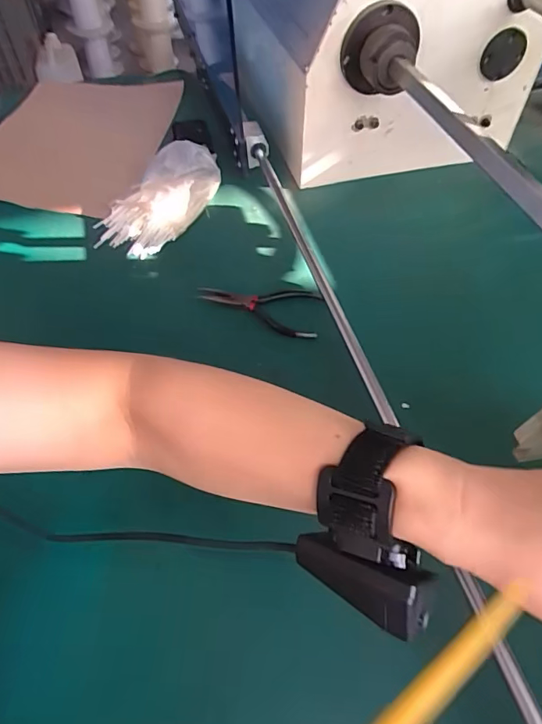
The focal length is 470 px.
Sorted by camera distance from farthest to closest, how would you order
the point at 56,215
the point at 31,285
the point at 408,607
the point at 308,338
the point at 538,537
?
the point at 56,215
the point at 31,285
the point at 308,338
the point at 408,607
the point at 538,537

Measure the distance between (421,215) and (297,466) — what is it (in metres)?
0.492

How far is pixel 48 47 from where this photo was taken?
2111 millimetres

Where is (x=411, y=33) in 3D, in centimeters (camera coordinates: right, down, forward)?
(14.7, -34.4, 49.4)

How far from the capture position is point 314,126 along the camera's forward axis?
22.49 inches

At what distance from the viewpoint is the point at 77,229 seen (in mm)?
584

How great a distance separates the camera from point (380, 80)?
49.7cm

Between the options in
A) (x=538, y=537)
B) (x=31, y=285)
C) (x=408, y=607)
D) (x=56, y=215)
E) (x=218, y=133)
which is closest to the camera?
(x=538, y=537)

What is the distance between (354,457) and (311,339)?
0.852 feet

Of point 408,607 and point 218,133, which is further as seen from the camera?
point 218,133

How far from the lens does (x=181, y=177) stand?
1.955 ft

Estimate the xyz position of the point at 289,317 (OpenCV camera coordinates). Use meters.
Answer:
(0.019, -0.046, 0.483)

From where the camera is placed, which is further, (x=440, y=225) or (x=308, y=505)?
(x=440, y=225)

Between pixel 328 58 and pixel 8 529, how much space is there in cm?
54.0

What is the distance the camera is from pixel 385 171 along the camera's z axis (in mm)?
646

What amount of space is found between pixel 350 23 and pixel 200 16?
213.3cm

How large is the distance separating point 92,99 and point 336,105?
17.41 inches

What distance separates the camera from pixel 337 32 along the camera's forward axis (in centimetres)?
49.2

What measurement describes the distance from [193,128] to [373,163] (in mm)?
272

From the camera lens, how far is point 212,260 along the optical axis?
53.6cm

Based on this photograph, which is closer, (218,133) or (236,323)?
(236,323)

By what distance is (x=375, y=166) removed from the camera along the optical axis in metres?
0.637

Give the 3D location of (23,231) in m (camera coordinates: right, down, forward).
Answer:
(-0.302, -0.159, 0.576)
